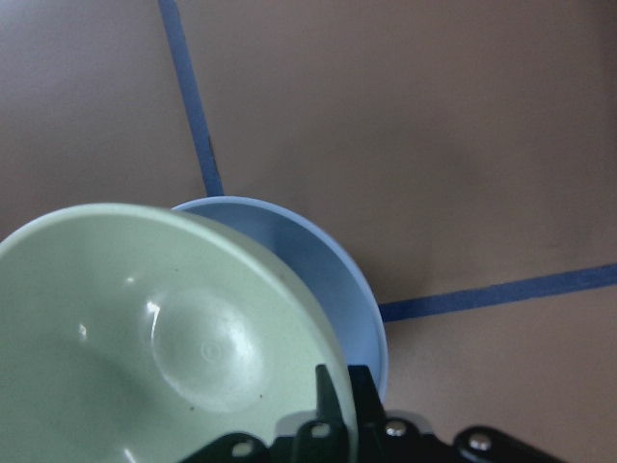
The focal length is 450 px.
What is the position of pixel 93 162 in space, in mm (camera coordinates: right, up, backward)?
(-130, 41, -269)

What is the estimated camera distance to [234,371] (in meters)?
0.18

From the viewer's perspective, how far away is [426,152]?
219mm

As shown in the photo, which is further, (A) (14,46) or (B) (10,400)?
(A) (14,46)

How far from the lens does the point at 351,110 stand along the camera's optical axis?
0.741 feet

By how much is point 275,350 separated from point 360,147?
0.11 meters

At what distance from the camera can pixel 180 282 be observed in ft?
0.57

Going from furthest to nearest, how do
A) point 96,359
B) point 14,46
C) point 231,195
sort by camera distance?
point 14,46
point 231,195
point 96,359

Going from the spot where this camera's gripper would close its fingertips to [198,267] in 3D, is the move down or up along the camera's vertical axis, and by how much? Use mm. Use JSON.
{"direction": "up", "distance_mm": 44}

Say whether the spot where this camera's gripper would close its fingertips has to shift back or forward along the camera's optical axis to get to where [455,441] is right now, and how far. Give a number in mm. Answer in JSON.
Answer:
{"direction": "back", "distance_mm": 53}

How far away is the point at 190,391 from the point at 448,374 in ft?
0.42

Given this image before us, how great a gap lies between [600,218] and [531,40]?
3.39 inches

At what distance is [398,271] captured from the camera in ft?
0.76

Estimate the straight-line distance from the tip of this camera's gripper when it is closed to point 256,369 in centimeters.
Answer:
3.6

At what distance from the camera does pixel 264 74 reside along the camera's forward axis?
235mm

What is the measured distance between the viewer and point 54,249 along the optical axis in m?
0.15

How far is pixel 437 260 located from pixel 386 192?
0.04 meters

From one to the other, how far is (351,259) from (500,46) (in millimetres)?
122

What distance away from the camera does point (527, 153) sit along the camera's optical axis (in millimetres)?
208

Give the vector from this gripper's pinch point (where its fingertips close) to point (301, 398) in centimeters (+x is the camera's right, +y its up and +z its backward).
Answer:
(-1.5, -0.3, -0.4)

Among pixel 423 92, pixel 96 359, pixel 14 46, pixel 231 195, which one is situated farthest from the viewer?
pixel 14 46

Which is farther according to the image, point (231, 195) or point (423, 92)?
point (231, 195)

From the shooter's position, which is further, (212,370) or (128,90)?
(128,90)

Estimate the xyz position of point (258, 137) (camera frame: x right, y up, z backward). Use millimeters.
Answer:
(-28, 50, -240)

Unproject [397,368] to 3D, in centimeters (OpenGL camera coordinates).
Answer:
(4.6, -7.3, -23.7)

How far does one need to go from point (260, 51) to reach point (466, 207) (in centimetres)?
13.2

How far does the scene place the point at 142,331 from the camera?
0.601ft
